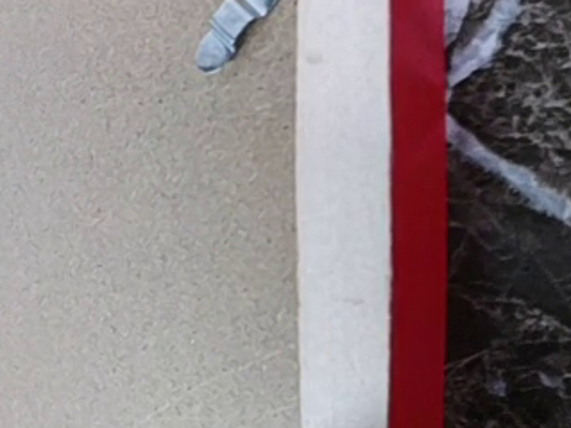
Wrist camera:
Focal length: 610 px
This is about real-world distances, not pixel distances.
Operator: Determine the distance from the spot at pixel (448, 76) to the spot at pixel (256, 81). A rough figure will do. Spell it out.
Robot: thirty-five millimetres
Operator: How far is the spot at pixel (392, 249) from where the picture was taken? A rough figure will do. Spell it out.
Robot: eighty-three millimetres
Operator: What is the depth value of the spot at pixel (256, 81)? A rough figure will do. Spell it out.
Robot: one hundred ten millimetres
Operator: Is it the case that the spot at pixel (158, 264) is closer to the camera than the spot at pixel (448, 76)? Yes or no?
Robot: no
